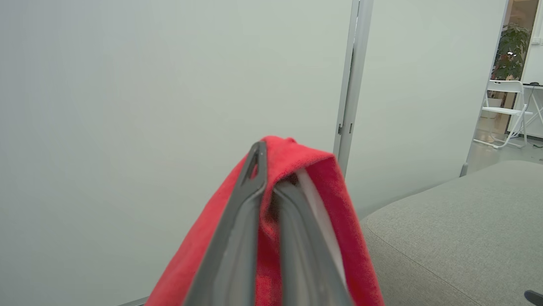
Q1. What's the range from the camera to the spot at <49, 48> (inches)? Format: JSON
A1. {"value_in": 13.9}

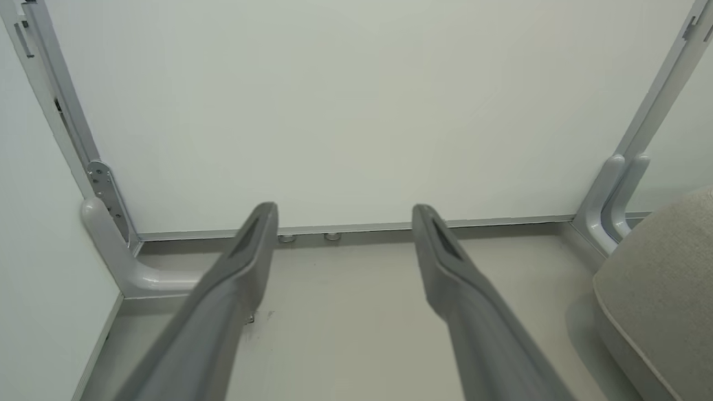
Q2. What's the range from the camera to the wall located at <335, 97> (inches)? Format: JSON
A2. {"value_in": 20.1}

